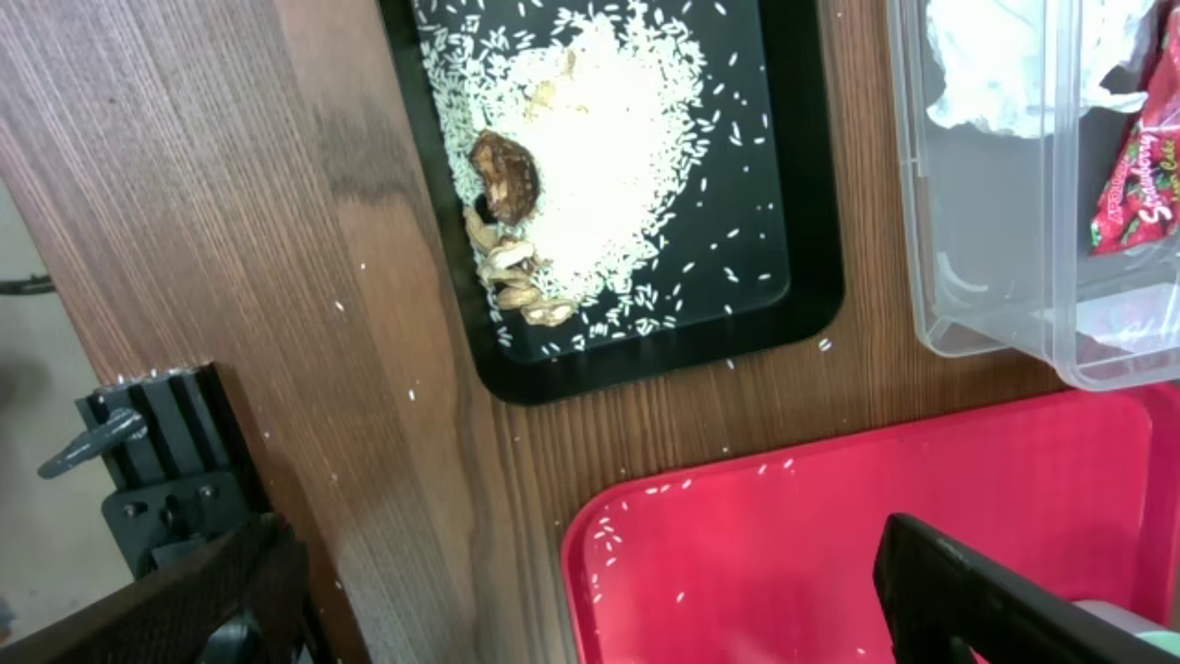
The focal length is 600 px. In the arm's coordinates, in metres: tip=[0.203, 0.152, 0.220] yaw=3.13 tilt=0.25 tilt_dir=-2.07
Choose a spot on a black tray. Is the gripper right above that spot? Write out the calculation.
Black tray: at (784, 222)
Where the gripper would land: (538, 295)
Gap right in the image ~ 0.137 m
Gap up in the image ~ 0.039 m
Image right, in the arm's axes = (cos(yaw), sin(yaw)) = (cos(3.13), sin(3.13)) = (-1.000, 0.012)
Image up, in the arm's axes = (-sin(yaw), cos(yaw)) = (-0.012, -1.000)
Move = gap right * image right + gap up * image up = 0.137 * (-1.000, 0.012) + 0.039 * (-0.012, -1.000) = (-0.137, -0.037) m
New position = tip + move = (0.203, 0.152) + (-0.137, -0.037) = (0.066, 0.115) m
Distance to move = sqrt((-0.137)**2 + (-0.037)**2) = 0.142 m
Lined up (within 0.02 m)? 0.142 >= 0.02, so no
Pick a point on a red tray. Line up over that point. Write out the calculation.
Red tray: at (775, 554)
Where the gripper would land: (538, 295)
Gap right in the image ~ 0.150 m
Gap up in the image ~ -0.172 m
Image right, in the arm's axes = (cos(yaw), sin(yaw)) = (cos(3.13), sin(3.13)) = (-1.000, 0.012)
Image up, in the arm's axes = (-sin(yaw), cos(yaw)) = (-0.012, -1.000)
Move = gap right * image right + gap up * image up = 0.150 * (-1.000, 0.012) + (-0.172) * (-0.012, -1.000) = (-0.148, 0.174) m
New position = tip + move = (0.203, 0.152) + (-0.148, 0.174) = (0.055, 0.326) m
Distance to move = sqrt((-0.148)**2 + 0.174**2) = 0.228 m
Lined up to begin with (within 0.02 m)? 0.228 >= 0.02, so no
